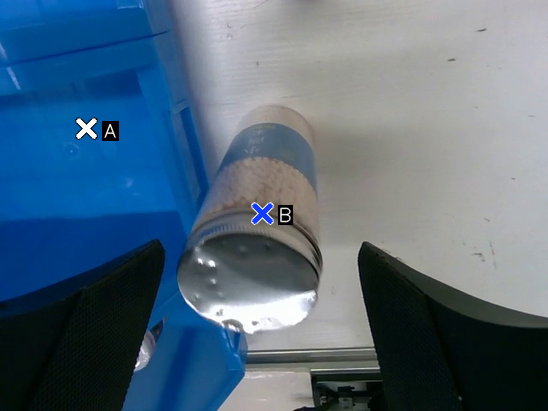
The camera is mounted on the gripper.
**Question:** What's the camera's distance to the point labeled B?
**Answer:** 0.124 metres

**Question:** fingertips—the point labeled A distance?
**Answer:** 0.192 metres

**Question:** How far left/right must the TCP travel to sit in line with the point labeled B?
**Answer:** Right: 0.002 metres

